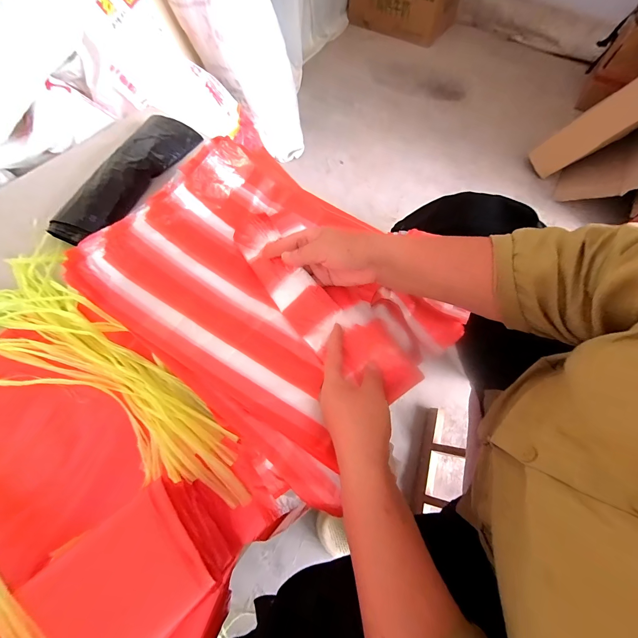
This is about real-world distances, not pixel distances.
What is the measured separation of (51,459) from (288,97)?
53.23 inches

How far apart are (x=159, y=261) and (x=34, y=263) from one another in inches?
11.17

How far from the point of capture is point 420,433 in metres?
0.77

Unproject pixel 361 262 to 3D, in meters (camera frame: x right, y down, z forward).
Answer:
(0.049, -0.065, 0.337)

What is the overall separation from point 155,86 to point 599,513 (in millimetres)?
1168

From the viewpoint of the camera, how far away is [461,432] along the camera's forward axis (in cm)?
79.9

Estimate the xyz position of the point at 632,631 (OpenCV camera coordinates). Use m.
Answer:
(0.165, 0.164, 0.155)

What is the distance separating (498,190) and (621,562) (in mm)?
1451

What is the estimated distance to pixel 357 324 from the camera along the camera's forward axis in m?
0.38

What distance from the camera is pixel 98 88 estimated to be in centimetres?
81.2

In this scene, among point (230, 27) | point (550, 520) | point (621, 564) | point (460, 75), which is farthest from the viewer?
point (460, 75)

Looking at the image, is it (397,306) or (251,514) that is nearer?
(251,514)

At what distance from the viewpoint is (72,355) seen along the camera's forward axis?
0.40 m

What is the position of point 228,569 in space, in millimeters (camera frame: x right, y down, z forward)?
(-101, 278, 327)

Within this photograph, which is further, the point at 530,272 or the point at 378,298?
the point at 378,298

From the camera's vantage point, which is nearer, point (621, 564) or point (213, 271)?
point (621, 564)

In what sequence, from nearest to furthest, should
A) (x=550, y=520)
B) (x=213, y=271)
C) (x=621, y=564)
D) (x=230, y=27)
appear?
(x=621, y=564) < (x=550, y=520) < (x=213, y=271) < (x=230, y=27)

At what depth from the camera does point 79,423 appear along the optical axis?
1.323ft

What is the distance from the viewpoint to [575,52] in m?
1.61

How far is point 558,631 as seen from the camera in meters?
0.18

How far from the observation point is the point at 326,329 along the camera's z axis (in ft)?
1.23

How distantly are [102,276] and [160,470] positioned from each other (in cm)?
24.4

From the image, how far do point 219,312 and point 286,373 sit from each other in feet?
0.40
